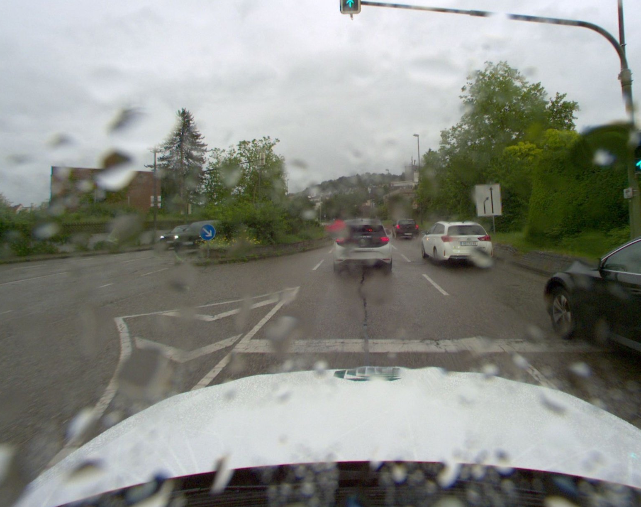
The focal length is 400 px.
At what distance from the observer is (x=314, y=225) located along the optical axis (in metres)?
27.4

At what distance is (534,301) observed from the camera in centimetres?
709

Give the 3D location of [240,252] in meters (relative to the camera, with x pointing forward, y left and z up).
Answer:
(15.99, 2.98, 0.09)

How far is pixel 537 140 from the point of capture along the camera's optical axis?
2750 cm

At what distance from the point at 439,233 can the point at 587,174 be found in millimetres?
5035

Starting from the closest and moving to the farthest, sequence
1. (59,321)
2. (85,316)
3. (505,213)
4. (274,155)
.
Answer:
(59,321), (85,316), (505,213), (274,155)

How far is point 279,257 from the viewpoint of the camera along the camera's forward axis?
16.3 metres

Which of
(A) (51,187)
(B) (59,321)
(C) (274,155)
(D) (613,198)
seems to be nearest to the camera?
(B) (59,321)

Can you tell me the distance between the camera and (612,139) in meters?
10.9

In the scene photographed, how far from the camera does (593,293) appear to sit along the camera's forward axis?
4.26m

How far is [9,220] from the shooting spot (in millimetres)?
23211

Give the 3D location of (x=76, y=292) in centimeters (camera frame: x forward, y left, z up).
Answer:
(967, 534, -80)

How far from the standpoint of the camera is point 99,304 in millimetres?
8137

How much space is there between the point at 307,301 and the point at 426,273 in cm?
444

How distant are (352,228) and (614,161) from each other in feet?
26.1

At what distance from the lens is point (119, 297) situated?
884 cm

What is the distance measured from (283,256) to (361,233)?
584cm

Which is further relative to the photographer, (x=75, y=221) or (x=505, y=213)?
(x=75, y=221)

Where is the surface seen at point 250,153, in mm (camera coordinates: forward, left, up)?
(67921, 11392, 16660)

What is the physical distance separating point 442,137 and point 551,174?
85.6 ft

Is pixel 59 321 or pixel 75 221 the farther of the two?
pixel 75 221

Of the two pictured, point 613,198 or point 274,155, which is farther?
point 274,155

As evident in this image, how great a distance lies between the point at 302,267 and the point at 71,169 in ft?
183
